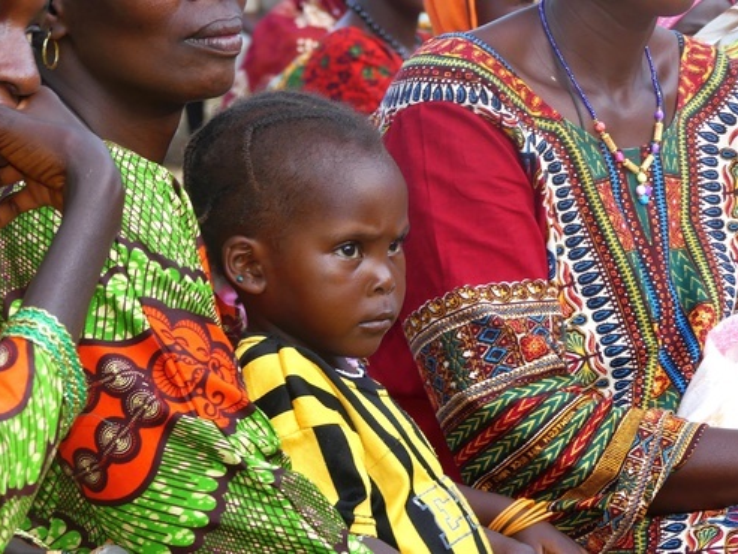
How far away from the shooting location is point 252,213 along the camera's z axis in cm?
283

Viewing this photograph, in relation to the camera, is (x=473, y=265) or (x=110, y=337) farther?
(x=473, y=265)

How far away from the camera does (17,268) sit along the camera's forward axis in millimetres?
2330

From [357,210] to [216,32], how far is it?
0.41 metres

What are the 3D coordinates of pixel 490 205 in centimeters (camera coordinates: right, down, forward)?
(24, -14, 307)

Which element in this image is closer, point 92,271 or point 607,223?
point 92,271

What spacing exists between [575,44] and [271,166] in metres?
0.90

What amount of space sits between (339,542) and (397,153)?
110cm

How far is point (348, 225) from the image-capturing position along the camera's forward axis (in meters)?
2.80

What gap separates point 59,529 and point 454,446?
3.14 feet

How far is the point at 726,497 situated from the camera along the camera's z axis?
299cm

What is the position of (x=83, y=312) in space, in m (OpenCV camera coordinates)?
(-0.38, 0.05, 2.04)

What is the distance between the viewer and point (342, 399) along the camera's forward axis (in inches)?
106

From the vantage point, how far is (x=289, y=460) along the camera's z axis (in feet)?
8.13

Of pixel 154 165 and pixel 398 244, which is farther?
pixel 398 244

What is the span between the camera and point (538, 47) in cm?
335

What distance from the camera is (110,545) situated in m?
2.22

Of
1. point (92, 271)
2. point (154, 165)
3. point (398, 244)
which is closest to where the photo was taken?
point (92, 271)

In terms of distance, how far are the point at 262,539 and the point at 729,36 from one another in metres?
2.62

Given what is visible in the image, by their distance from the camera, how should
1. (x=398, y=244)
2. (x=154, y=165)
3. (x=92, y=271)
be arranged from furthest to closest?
(x=398, y=244) > (x=154, y=165) > (x=92, y=271)

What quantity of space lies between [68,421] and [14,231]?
0.44m

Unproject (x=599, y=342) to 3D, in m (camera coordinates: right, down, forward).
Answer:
(0.48, 0.13, 3.19)

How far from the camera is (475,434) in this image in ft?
9.90
